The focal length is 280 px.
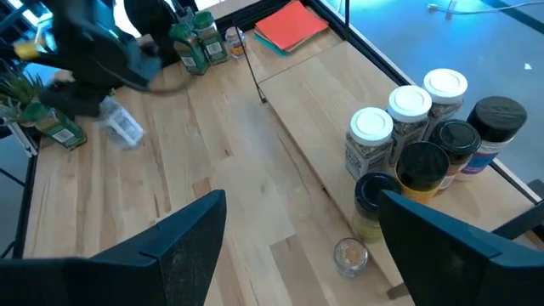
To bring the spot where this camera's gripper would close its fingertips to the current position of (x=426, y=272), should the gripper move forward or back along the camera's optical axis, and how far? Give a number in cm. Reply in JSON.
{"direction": "back", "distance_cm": 3.2}

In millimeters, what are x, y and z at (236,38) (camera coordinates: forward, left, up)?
(618, 91, 259)

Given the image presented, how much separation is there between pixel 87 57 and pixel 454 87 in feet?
1.30

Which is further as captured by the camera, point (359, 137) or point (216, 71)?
point (216, 71)

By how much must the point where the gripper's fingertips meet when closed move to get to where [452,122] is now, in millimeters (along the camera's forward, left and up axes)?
(172, -170, 50)

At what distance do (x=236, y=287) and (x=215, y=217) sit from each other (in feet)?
1.10

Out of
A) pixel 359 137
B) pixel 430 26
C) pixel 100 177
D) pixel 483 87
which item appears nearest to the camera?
pixel 359 137

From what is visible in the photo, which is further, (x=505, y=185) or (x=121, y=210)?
(x=121, y=210)

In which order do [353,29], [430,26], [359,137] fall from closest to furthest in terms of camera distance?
[359,137] < [353,29] < [430,26]

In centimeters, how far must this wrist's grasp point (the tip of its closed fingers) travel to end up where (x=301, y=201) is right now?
32.6

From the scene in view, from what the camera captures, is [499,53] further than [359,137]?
Yes

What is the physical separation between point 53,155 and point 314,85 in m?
0.58

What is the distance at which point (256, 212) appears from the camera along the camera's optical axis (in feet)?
1.42

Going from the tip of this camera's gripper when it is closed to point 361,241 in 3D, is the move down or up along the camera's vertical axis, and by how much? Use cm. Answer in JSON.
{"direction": "down", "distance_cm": 8.8}

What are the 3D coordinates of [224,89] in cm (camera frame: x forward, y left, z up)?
(59.8, 11.4, 13.9)

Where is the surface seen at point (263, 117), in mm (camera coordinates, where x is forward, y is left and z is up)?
(534, 27, 70)

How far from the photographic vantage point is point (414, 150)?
268 millimetres

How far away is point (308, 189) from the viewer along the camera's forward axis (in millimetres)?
437

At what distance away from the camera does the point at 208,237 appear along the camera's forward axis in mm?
86

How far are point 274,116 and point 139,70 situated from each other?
24.5 cm

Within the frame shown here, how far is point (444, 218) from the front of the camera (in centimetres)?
7.9

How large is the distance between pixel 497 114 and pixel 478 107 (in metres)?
0.02

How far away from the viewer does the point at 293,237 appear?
1.320ft

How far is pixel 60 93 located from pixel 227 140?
0.26m

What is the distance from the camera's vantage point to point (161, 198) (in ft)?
1.58

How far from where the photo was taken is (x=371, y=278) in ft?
1.16

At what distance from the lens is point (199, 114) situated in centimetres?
57.3
